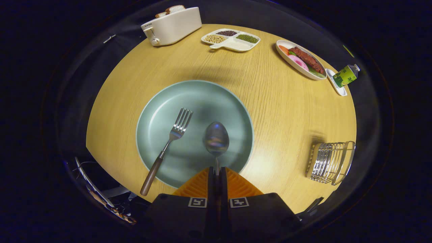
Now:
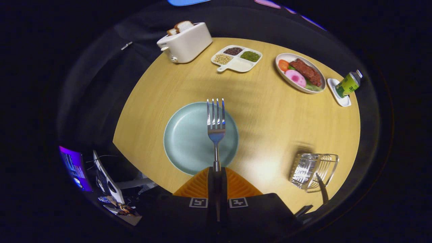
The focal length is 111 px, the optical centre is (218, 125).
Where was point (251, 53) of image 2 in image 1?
[248, 36]
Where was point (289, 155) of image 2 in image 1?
[305, 146]
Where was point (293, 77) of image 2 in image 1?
[297, 62]
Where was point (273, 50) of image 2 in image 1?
[269, 37]
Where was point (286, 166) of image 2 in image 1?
[303, 159]
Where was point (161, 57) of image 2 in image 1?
[140, 44]
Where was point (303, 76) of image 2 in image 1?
[304, 63]
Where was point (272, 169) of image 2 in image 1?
[290, 167]
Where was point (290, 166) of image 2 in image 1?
[307, 159]
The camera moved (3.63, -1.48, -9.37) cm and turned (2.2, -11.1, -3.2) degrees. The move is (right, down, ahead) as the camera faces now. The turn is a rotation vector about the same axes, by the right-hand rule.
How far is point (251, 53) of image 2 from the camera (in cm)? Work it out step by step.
Same point in image 1: (248, 36)
Lens distortion: too large to triangulate
Estimated depth ≈ 32.0 cm
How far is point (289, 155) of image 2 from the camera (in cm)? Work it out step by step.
Same point in image 1: (305, 146)
Lens distortion: too large to triangulate
Estimated depth ≈ 23.5 cm
